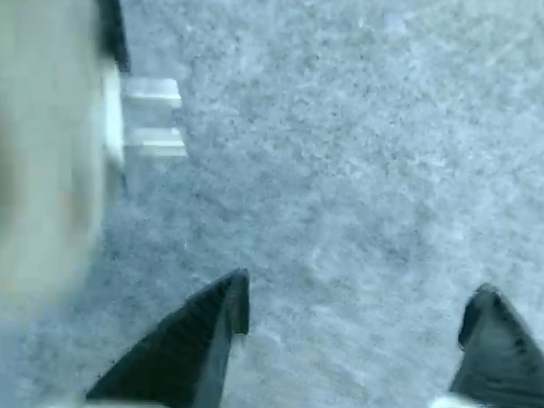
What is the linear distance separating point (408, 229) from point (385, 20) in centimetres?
7.1

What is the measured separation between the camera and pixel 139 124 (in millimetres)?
131

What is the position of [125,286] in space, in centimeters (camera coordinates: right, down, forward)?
(-4.6, 2.6, 12.9)

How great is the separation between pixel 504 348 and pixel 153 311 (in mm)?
98

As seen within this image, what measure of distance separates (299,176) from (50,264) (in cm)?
8.3

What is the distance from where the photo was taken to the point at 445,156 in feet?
0.437

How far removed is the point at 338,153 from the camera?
13.2 centimetres

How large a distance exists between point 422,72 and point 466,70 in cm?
1.5

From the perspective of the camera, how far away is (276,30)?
5.25 inches

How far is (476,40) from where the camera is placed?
0.451ft

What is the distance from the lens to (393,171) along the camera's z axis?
132 millimetres

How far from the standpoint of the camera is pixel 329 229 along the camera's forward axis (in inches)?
5.18

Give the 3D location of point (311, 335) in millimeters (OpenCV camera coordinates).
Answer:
(13, 43, 132)

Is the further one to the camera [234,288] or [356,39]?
[356,39]

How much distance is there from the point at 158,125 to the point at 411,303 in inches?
3.97

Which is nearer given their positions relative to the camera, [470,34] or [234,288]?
[234,288]

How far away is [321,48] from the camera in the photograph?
0.439ft

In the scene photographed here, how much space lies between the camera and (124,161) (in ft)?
0.427

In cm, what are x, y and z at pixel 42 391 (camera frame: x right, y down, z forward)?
(-7.2, 5.8, 12.7)

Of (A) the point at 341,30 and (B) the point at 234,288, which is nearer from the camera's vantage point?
(B) the point at 234,288
